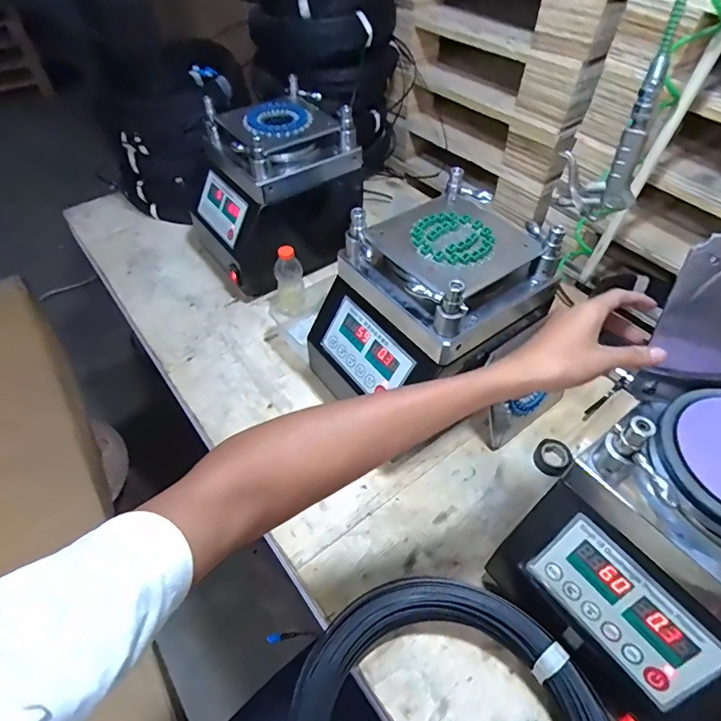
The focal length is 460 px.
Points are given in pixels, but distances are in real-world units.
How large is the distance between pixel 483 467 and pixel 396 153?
103.7 cm

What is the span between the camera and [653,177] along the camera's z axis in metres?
0.809

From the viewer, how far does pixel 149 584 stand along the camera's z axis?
0.241 meters

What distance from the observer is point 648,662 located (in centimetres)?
41.0

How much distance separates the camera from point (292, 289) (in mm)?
865

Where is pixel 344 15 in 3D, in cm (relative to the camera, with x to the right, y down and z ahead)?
(-3.5, -76.2, 100.7)

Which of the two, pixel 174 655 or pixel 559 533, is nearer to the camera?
pixel 559 533

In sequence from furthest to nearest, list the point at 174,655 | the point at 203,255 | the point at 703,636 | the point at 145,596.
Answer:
1. the point at 174,655
2. the point at 203,255
3. the point at 703,636
4. the point at 145,596

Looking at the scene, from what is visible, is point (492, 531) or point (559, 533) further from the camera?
point (492, 531)

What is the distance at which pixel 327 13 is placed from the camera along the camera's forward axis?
98.9 cm

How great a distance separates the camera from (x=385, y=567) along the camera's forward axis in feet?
1.942

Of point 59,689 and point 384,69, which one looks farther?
point 384,69

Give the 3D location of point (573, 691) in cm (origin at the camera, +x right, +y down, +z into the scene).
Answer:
(21.3, 33.2, 45.8)

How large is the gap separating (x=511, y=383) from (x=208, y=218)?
0.724 meters

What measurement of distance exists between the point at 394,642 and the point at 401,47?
1.212 metres

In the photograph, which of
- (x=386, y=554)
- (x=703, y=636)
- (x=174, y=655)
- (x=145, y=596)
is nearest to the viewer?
(x=145, y=596)

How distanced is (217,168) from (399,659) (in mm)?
858

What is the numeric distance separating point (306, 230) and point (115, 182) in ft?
1.716

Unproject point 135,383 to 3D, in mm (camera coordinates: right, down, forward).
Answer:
(-831, 86, 1687)

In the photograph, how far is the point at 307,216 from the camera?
1024 mm

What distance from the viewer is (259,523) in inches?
12.88

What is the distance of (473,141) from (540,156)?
0.198 meters

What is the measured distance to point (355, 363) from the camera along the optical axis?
25.39 inches
